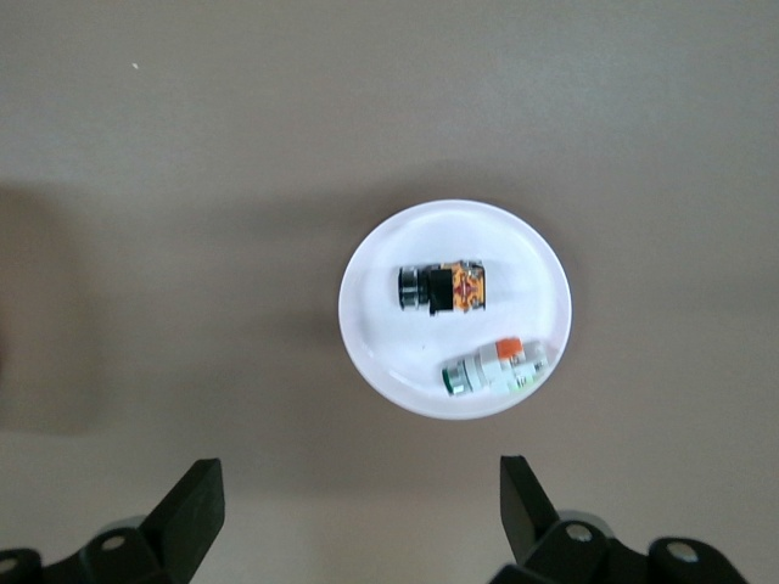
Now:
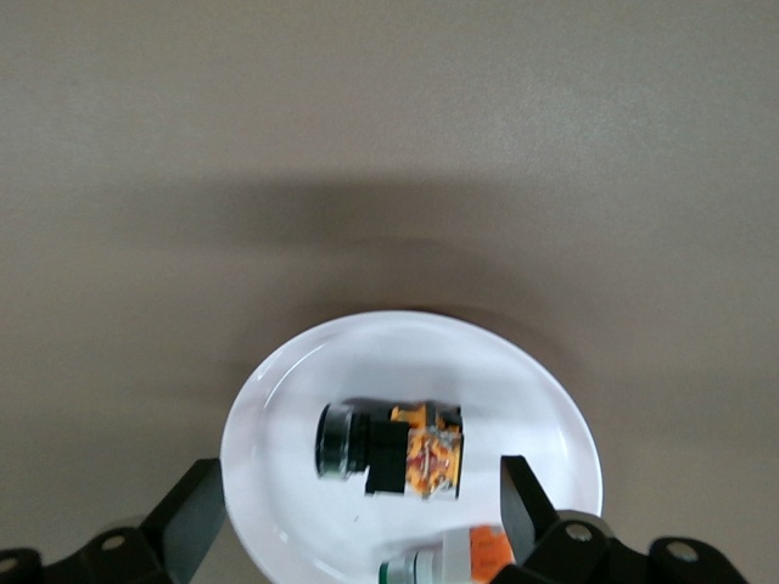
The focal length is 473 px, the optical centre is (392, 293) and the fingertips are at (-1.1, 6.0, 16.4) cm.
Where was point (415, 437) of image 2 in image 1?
[456, 274]
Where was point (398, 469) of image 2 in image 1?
[448, 295]
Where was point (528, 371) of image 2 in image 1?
[520, 229]
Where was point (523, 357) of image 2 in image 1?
[516, 220]
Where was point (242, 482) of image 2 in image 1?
[350, 326]
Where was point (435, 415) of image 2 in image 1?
[466, 263]
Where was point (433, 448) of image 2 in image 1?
[467, 280]
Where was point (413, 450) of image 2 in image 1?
[455, 283]
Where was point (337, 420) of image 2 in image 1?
[409, 274]
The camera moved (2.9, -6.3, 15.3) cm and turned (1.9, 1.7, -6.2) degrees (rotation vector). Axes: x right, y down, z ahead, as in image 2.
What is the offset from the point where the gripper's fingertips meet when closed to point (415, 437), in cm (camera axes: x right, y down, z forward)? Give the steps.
In image 1: (456, 274)
Lens distortion: small
Corrected for the turn = (456, 274) rotated by (-1.9, -1.7, 6.2) degrees = (443, 296)
Disparity in y = 296 - 437 = -141 px
Pixels from centre = 296 - 293 = 3 px
Depth = (focal length * move down - pixels from centre * move ahead) / disparity = (473 * (-6.3) - 3 * 15.3) / (-141) = (-2979.9 - 45.9) / (-141) = -3025.8 / (-141) = 21.5 cm
Right of the camera = (x - centre x) * depth / focal length = (415 - 392) * 21.5 / 473 = 1.0 cm
Down from the camera = (y - centre y) * depth / focal length = (437 - 293) * 21.5 / 473 = 6.5 cm
From the fingertips = (right, down, depth) - fingertips = (1.0, 6.5, 21.5) - (-1.1, 6.0, 16.4) = (2.1, 0.5, 5.1) cm
Between the fingers? no
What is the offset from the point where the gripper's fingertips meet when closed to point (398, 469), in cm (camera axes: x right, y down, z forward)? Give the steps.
In image 1: (448, 295)
Lens distortion: small
Corrected for the turn = (448, 295) rotated by (-1.9, -1.7, 6.2) degrees = (432, 316)
Disparity in y = 316 - 469 = -153 px
Pixels from centre = 316 - 293 = 23 px
Depth = (focal length * move down - pixels from centre * move ahead) / disparity = (473 * (-6.3) - 23 * 15.3) / (-153) = (-2979.9 - 351.9) / (-153) = -3331.8 / (-153) = 21.8 cm
Right of the camera = (x - centre x) * depth / focal length = (398 - 392) * 21.8 / 473 = 0.3 cm
Down from the camera = (y - centre y) * depth / focal length = (469 - 293) * 21.8 / 473 = 8.1 cm
From the fingertips = (right, down, depth) - fingertips = (0.3, 8.1, 21.8) - (-1.1, 6.0, 16.4) = (1.4, 2.1, 5.4) cm
Between the fingers? no
